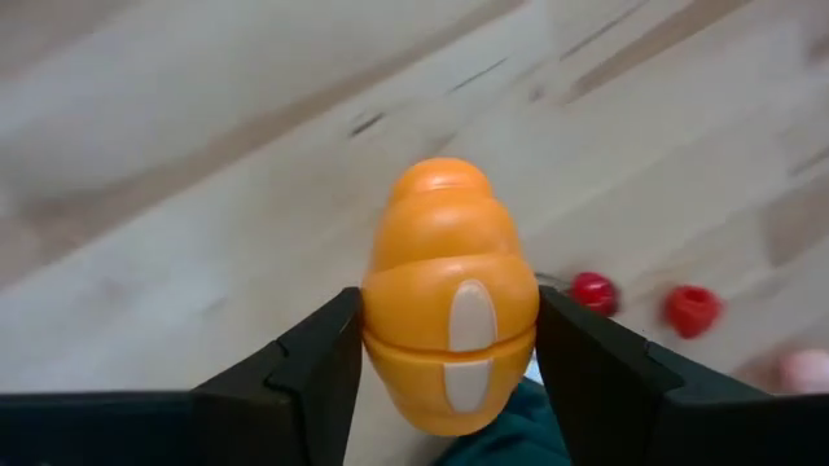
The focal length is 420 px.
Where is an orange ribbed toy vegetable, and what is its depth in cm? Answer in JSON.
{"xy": [450, 289], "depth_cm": 8.7}
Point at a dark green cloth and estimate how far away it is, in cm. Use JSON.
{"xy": [520, 440], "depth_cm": 19.6}
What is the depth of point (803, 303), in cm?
23.5
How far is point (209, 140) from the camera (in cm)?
15.8
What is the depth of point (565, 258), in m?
0.198
